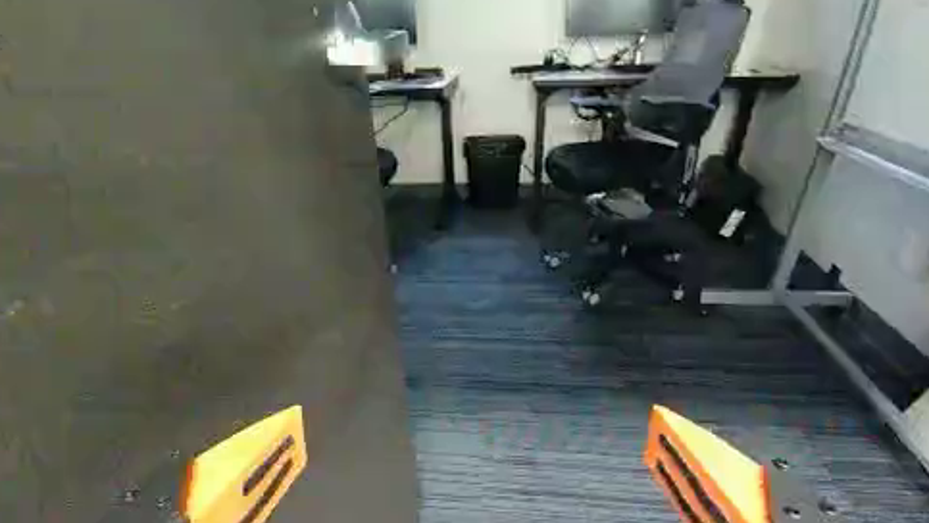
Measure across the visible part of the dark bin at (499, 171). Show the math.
Physical size ≈ 32.1 cm
Edges: (468, 171), (520, 171)
Apparent size = 520 − 468 = 52 px
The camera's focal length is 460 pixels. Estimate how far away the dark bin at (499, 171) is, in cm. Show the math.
Depth = focal length × physical size / apparent size = 460 × 32.1 / 52 = 284.0 cm
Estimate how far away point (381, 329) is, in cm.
75.2
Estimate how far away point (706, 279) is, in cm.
206.2
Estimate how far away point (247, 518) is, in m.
0.146
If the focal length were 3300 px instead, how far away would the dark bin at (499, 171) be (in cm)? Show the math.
Depth = focal length × physical size / apparent size = 3300 × 32.1 / 52 = 2037.1 cm
